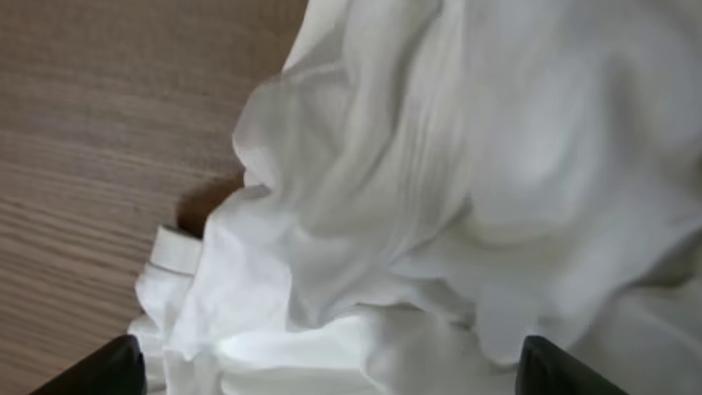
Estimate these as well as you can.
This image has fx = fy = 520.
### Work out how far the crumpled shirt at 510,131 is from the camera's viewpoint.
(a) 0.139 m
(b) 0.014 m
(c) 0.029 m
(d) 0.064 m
a

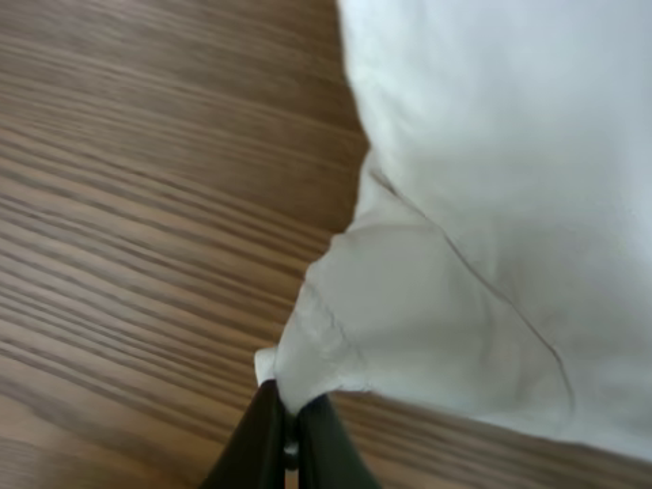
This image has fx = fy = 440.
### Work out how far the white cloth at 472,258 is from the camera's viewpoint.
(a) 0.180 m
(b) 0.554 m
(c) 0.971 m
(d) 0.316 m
a

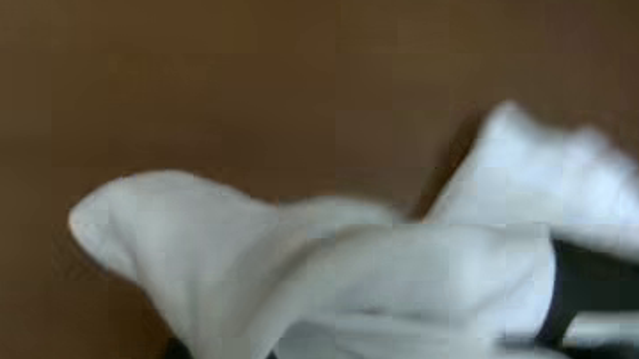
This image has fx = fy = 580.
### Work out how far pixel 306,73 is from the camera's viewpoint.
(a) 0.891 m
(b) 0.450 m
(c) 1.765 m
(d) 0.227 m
d

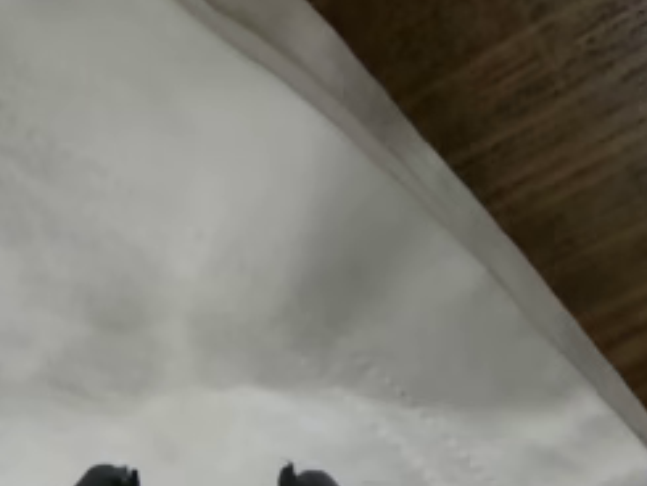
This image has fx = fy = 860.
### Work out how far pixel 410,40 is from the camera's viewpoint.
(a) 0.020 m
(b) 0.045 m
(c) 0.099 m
c

